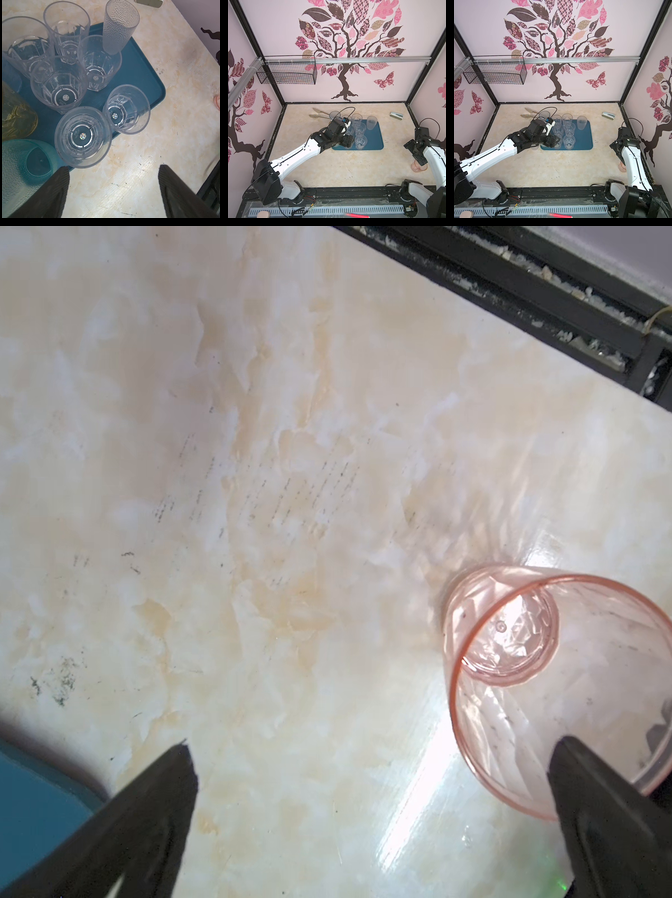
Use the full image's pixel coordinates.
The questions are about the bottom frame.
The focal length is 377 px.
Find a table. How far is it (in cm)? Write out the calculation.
Location: (143, 459)
Opposite edges: (97, 778), (384, 256)
Apparent size = √((384 - 97)² + (778 - 256)²) = 596 px
True size ≈ 30.3 cm
Distance = focal length × true size / apparent size = 377 × 30.3 / 596 = 19.2 cm
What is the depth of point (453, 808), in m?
0.204
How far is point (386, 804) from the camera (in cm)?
20.6
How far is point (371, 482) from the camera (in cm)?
19.3
